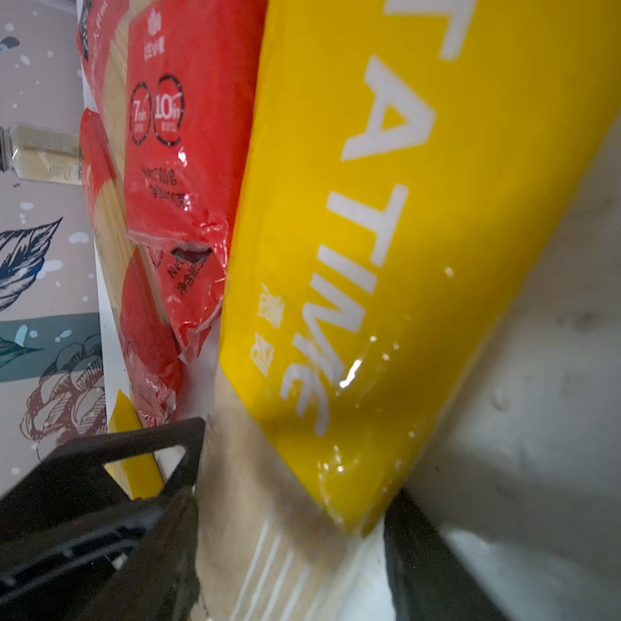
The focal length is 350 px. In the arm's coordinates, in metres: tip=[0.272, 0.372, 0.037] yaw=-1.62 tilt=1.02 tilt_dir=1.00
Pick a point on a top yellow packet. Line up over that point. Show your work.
Top yellow packet: at (434, 117)
Spot straight below the gripper: (289, 504)
Error right in the picture ≈ 0.045 m
Error up in the picture ≈ 0.078 m
Picture right, in the arm's axes = (cos(yaw), sin(yaw)) = (cos(-1.62), sin(-1.62)) = (-0.049, -0.999)
Picture up, in the arm's axes = (-sin(yaw), cos(yaw)) = (0.999, -0.049)
Move = error right × picture right + error up × picture up = 0.045 × (-0.049, -0.999) + 0.078 × (0.999, -0.049) = (0.076, -0.049) m
New position = tip + move = (0.272, 0.372) + (0.076, -0.049) = (0.348, 0.323) m
Distance to move = √(0.076² + (-0.049)²) = 0.090 m
Lined up to begin with (within 0.02 m)? 0.090 ≥ 0.02, so no
